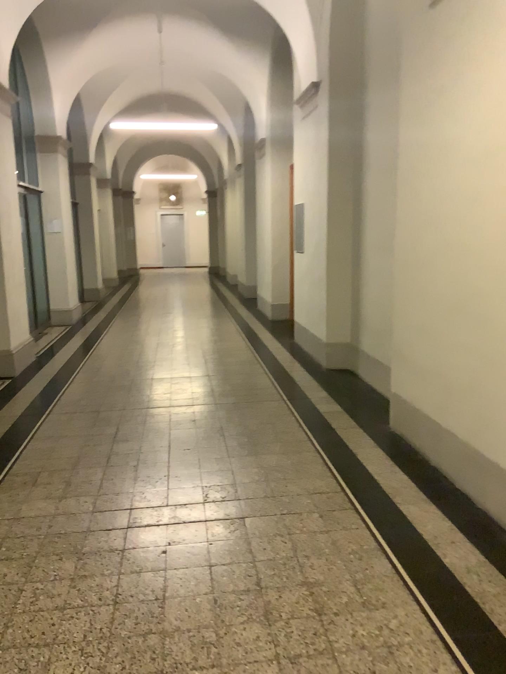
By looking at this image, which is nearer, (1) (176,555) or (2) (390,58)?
(1) (176,555)

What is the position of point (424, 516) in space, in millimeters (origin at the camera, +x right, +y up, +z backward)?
(892, -966, -2900)

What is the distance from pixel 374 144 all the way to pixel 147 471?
10.8ft

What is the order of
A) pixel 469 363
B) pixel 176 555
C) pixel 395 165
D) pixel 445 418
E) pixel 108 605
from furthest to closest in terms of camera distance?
1. pixel 395 165
2. pixel 445 418
3. pixel 469 363
4. pixel 176 555
5. pixel 108 605

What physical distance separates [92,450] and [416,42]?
134 inches

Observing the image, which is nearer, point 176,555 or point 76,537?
point 176,555

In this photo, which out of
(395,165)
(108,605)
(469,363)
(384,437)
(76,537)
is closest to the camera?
(108,605)

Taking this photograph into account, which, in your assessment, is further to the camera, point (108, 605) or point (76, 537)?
point (76, 537)

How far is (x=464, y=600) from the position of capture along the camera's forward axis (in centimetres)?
224

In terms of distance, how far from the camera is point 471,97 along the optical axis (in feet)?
9.48

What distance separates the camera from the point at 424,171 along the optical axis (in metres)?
3.49

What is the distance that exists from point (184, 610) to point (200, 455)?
1.56 metres

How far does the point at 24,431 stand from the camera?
4258 millimetres

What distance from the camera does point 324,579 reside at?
2.40 meters

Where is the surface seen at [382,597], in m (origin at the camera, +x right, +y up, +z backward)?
(0.53, -1.09, -2.27)

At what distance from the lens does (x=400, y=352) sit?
4.16m

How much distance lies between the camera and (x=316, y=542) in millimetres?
2691

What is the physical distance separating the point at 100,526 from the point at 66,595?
547 mm

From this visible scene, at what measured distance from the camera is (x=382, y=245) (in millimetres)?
4988

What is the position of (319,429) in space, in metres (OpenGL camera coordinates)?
(0.51, -0.75, -4.23)

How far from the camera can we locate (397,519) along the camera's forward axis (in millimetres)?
2885

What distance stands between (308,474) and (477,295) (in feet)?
4.78

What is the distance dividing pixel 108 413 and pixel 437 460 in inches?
102
